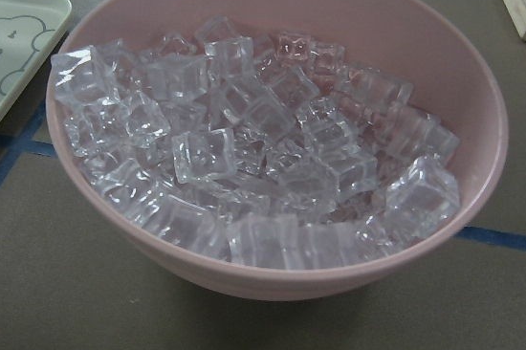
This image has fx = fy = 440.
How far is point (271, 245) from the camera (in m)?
0.165
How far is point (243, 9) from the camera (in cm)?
27.5
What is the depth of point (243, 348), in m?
0.216
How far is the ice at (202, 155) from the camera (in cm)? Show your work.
Real span ≈ 2.8 cm
Edges: (174, 158), (233, 152)
Span in the image = √((233 - 174)² + (158 - 152)²) = 59 px
Depth = focal length · real span / span in the image = 440 · 2.8 / 59 = 20.9 cm
